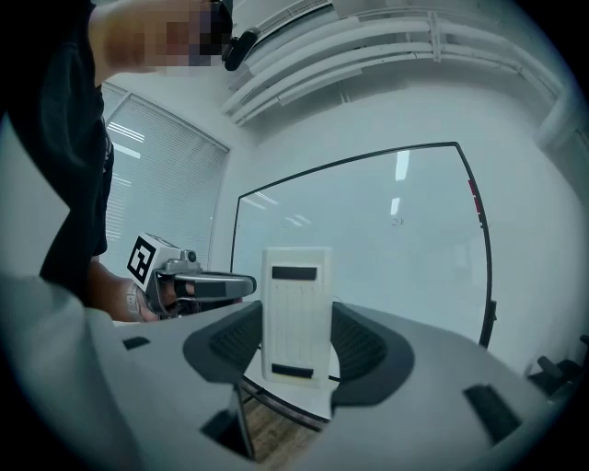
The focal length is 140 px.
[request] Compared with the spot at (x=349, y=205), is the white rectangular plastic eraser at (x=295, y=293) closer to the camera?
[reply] Yes.
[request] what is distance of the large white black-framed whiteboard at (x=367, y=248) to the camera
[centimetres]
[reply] 45 cm.
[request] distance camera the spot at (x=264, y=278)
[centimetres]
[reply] 10 cm.
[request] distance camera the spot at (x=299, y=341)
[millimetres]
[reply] 88 mm.
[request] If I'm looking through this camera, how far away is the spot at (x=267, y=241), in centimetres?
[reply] 70 cm.
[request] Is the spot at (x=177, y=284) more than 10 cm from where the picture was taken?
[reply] Yes.
